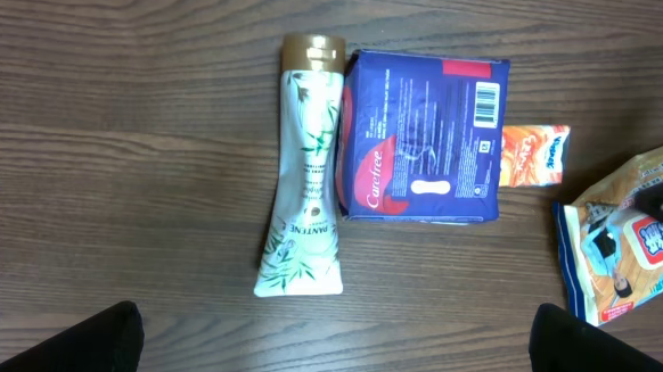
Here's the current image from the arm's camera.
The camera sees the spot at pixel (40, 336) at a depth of 32 cm.
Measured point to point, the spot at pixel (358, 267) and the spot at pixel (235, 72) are 20 cm apart.
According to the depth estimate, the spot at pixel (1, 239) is 30 cm from the camera.
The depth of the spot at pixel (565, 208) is 33 cm.
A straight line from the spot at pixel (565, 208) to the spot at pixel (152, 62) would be 37 cm long.
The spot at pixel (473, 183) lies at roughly 28 cm from the camera.
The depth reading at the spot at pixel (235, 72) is 30 cm.
